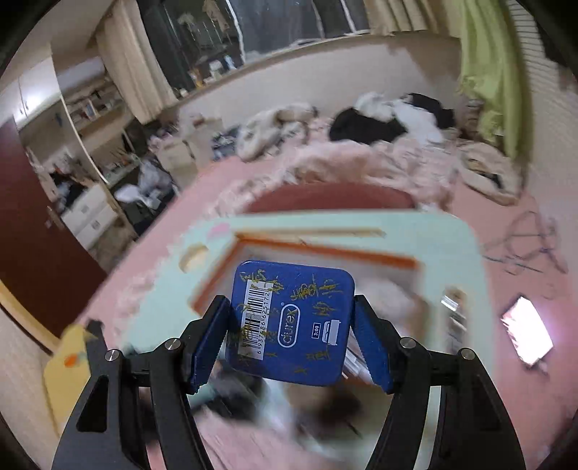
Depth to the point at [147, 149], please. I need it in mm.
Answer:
Around 1618 millimetres.
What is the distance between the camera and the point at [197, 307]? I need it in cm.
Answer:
Around 24.2 centimetres.
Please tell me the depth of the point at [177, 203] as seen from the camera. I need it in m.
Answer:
Around 1.141 metres.
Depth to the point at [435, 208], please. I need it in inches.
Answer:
Around 17.8 inches.
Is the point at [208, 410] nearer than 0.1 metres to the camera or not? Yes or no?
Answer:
No.
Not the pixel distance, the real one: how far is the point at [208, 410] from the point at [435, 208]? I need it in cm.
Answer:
Around 58.9 centimetres.
